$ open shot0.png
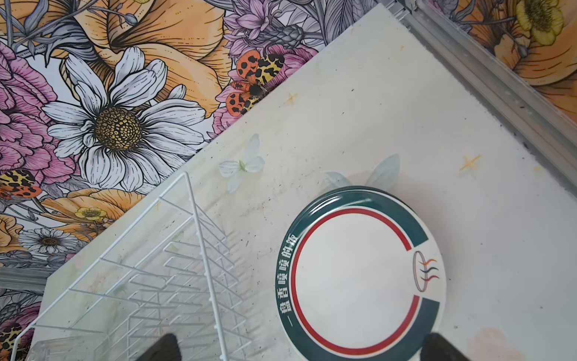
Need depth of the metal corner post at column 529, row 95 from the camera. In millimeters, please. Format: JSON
{"result_mm": 298}
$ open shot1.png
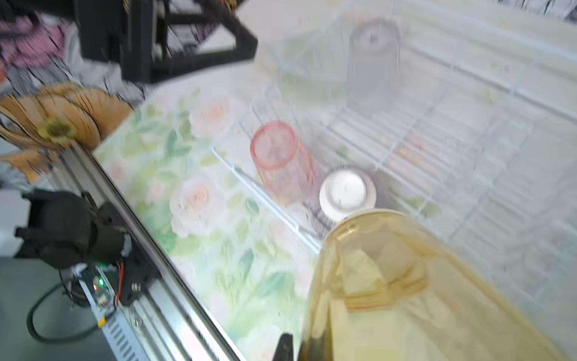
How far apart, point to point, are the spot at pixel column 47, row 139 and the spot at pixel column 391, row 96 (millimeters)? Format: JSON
{"result_mm": 716}
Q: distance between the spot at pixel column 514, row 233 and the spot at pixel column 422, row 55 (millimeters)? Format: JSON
{"result_mm": 304}
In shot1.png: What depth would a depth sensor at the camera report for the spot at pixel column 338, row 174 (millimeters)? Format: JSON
{"result_mm": 300}
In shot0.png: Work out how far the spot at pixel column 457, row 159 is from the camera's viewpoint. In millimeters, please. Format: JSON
{"result_mm": 270}
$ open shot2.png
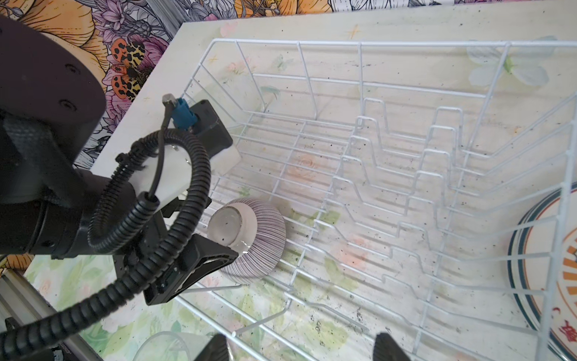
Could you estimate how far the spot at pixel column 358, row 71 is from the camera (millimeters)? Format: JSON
{"result_mm": 442}
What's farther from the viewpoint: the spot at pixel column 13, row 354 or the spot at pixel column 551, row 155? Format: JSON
{"result": "spot at pixel column 551, row 155"}
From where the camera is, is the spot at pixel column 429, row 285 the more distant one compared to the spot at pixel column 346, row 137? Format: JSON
{"result": false}
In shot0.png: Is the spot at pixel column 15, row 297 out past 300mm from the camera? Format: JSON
{"result": true}
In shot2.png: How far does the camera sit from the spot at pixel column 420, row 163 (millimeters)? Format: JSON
{"result_mm": 325}
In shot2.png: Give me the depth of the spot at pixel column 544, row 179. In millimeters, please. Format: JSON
{"result_mm": 270}
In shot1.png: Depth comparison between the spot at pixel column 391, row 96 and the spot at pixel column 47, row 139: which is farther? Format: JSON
{"result": "spot at pixel column 47, row 139"}
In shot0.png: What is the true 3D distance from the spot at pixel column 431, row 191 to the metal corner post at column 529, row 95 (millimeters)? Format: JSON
{"result_mm": 172}
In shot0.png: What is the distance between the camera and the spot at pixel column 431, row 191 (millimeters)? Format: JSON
{"result_mm": 272}
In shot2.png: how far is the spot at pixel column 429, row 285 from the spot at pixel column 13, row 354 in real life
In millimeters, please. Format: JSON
{"result_mm": 318}
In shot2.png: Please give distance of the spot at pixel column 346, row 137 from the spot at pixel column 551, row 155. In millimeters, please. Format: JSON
{"result_mm": 245}
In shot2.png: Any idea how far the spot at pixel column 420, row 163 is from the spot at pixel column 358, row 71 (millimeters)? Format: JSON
{"result_mm": 200}
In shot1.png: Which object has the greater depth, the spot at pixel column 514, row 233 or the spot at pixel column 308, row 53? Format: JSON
{"result": "spot at pixel column 308, row 53"}
